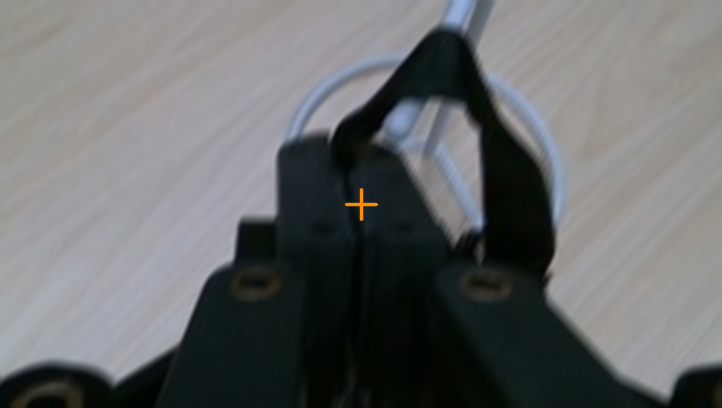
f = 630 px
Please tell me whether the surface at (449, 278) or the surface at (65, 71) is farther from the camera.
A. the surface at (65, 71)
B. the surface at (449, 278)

A. the surface at (65, 71)

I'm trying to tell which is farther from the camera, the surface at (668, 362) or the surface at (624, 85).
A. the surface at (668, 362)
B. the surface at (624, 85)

B. the surface at (624, 85)

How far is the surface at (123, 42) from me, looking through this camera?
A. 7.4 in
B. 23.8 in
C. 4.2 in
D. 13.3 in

D. 13.3 in

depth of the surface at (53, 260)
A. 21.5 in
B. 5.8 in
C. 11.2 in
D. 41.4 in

C. 11.2 in

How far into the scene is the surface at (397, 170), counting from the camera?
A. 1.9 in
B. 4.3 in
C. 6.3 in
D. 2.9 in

B. 4.3 in

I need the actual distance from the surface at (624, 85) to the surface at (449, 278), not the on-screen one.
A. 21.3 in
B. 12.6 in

B. 12.6 in

